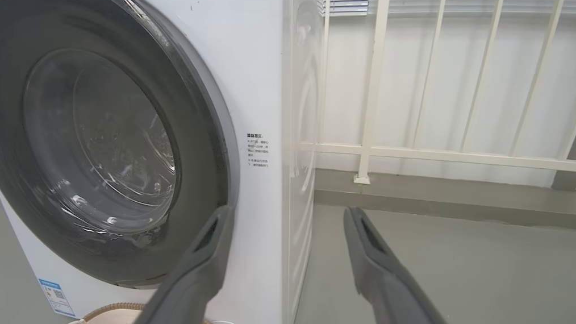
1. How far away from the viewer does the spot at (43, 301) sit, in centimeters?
68.9cm
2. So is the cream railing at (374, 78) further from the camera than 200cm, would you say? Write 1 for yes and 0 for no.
0
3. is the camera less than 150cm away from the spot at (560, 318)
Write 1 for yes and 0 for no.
1
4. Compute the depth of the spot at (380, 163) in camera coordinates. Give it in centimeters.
140.8cm
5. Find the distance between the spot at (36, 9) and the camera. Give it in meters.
0.350m
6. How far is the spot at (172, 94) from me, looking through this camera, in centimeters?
34.2cm
